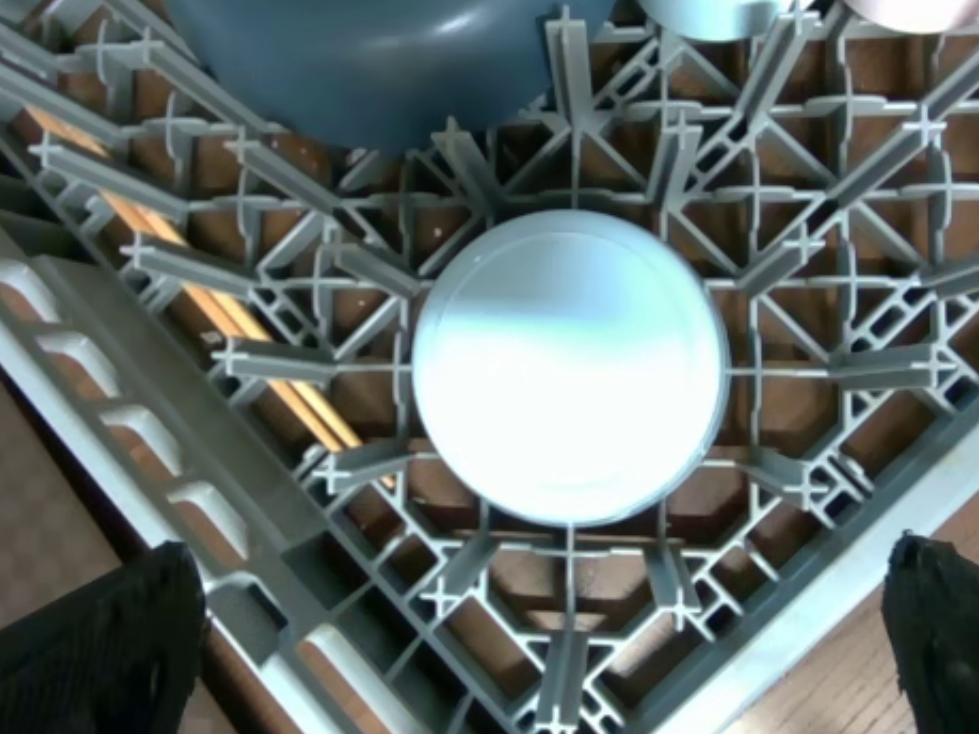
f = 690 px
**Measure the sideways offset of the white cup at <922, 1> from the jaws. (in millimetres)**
Right: 139mm.

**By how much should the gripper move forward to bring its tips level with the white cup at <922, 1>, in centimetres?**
20cm.

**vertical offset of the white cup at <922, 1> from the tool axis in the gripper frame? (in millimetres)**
Up: 83mm.

